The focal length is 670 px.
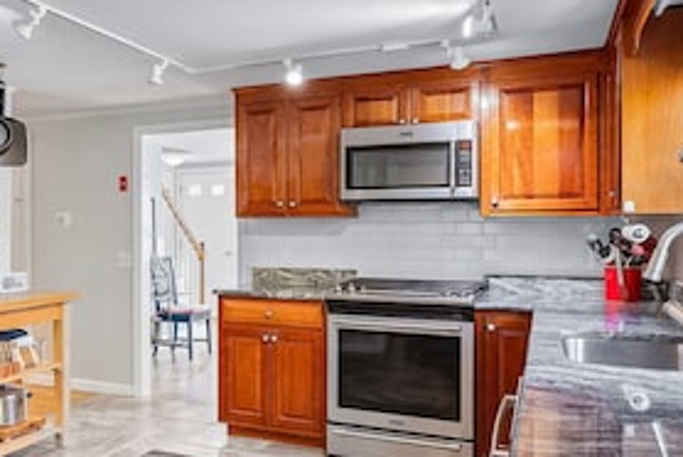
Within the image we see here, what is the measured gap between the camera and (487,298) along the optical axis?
3.91m

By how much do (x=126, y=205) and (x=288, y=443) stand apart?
2.21 m

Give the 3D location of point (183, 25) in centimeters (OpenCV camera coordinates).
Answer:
(-76, -95, 310)

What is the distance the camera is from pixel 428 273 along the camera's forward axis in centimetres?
446

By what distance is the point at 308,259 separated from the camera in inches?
185

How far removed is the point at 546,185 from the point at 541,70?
64cm

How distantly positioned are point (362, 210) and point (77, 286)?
7.84 feet

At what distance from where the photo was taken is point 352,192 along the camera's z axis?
13.7ft

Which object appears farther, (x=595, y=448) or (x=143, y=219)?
(x=143, y=219)

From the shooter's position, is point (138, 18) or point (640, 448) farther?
point (138, 18)

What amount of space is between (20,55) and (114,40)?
0.66 meters

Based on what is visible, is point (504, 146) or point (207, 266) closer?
point (504, 146)

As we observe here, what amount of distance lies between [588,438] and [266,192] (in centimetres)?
316

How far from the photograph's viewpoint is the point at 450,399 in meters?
3.66

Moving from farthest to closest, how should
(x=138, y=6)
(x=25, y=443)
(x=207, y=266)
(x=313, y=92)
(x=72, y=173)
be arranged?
(x=207, y=266) > (x=72, y=173) > (x=313, y=92) > (x=25, y=443) > (x=138, y=6)

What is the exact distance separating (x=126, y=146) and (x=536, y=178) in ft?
9.61

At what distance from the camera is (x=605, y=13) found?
3.23 m

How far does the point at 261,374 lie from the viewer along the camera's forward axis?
4.11 meters

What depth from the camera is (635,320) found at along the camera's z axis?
3.15 metres

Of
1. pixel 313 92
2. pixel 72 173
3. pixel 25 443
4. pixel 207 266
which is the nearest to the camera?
pixel 25 443

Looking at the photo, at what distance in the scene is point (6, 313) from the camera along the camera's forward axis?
10.8ft

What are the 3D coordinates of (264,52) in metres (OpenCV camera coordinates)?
(-0.45, -0.95, 3.64)

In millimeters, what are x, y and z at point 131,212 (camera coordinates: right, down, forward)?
(-1646, -124, 5005)
